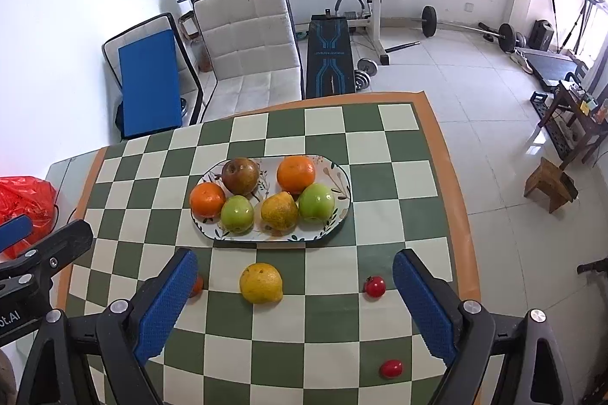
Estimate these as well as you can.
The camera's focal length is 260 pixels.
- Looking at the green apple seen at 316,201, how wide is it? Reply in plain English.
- That'd be about 5.6 centimetres.
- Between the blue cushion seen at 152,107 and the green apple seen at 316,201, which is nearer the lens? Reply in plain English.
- The green apple, by the look of it.
